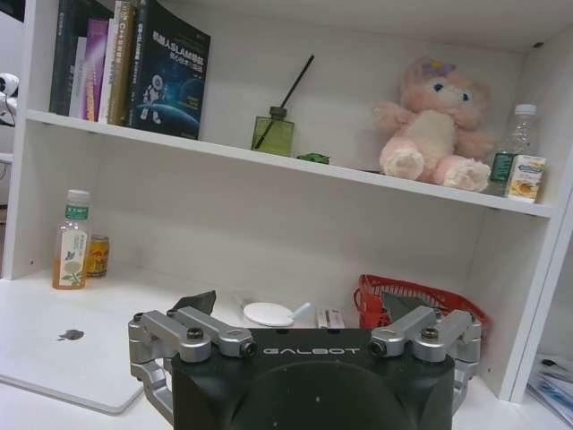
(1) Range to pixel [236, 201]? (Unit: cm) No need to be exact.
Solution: 87 centimetres
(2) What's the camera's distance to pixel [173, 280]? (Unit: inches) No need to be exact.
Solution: 34 inches
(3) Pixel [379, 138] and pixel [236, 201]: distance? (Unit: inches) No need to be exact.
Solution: 15 inches
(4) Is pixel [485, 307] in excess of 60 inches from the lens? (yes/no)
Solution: no
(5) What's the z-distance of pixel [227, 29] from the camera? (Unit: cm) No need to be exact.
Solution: 82 centimetres
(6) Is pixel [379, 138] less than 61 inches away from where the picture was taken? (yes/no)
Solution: yes
